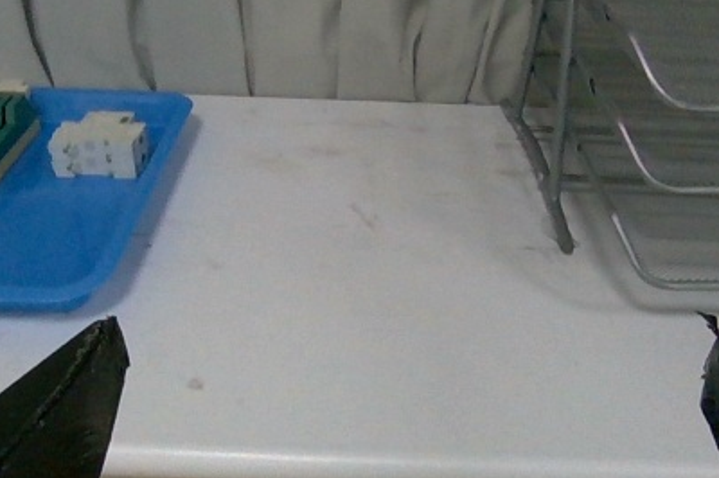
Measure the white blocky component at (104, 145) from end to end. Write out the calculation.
Physical size: about 8.4 cm
Endpoints: (49, 145), (148, 145)
Size in pixels = 148 - 49 = 99 px
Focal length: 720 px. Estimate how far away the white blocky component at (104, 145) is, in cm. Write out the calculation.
Depth = focal length * physical size / size in pixels = 720 * 8.4 / 99 = 61.1 cm
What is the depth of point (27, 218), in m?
0.586
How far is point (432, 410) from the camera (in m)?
0.425
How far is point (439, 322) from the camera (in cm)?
49.2
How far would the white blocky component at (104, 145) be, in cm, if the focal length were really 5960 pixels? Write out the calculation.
Depth = focal length * physical size / size in pixels = 5960 * 8.4 / 99 = 505.7 cm
